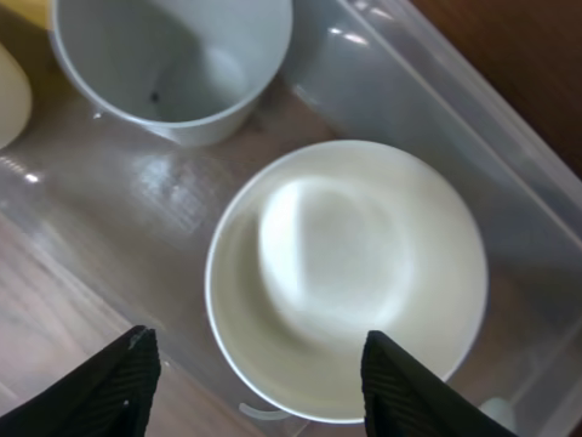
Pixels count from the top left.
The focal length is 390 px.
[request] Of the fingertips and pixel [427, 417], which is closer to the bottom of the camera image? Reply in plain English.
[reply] Pixel [427, 417] is closer to the bottom edge than the fingertips.
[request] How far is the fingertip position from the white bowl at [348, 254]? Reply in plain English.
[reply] The gap between the jaw tips and the white bowl at [348, 254] is about 12.3 cm.
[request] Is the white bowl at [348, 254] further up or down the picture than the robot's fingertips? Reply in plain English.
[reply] In the picture, the white bowl at [348, 254] appears further up.
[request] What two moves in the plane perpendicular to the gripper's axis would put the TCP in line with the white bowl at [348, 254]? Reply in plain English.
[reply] The in-plane displacement from the gripper axis to the white bowl at [348, 254] amounts to 4.9 cm right and 3.3 cm down.
